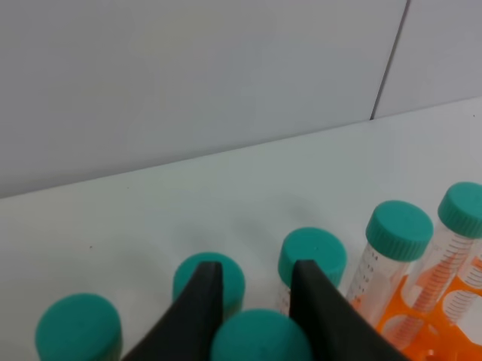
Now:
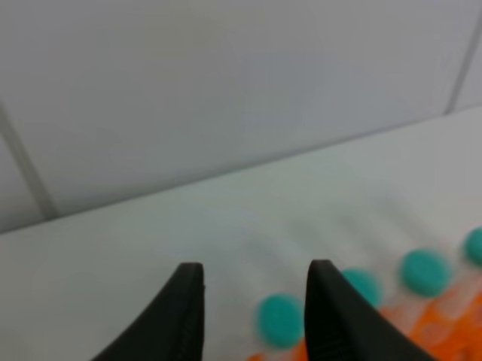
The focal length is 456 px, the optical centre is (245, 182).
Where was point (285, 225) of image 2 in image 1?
[185, 227]
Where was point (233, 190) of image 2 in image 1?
[126, 189]
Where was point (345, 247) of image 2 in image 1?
[255, 251]
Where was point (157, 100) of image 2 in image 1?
[16, 62]
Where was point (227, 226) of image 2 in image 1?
[111, 229]
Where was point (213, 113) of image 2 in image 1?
[96, 89]
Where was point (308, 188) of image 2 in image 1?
[217, 188]
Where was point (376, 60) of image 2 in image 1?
[291, 45]
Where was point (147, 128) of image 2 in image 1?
[6, 99]
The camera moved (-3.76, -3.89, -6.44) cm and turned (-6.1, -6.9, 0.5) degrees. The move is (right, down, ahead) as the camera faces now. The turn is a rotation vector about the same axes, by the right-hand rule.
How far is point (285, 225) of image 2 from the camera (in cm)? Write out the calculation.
Same point in image 1: (185, 227)
Lens distortion: small
Without the rotation = (185, 227) rotated by (6.1, 6.9, -0.5) degrees = (241, 178)
Shift in y = 178 - 225 = -47 px
Pixels from centre = 178 - 182 = -4 px
Depth = (focal length * move down - pixels from centre * move ahead) / shift = (456 * (-3.89) - (-4) * (-6.44)) / (-47) = (-1773.84 - 25.76) / (-47) = -1799.6 / (-47) = 38.3 cm
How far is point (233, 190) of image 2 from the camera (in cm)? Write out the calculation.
Same point in image 1: (126, 189)
Lens distortion: small
Without the rotation = (126, 189) rotated by (6.1, 6.9, -0.5) degrees = (183, 141)
Shift in x = 183 - 233 = -50 px
Pixels from centre = 183 - 245 = -62 px
Depth = (focal length * move right - pixels from centre * move ahead) / shift = (456 * (-3.76) - (-62) * (-6.44)) / (-50) = (-1714.56 - 399.28) / (-50) = -2113.84 / (-50) = 42.3 cm
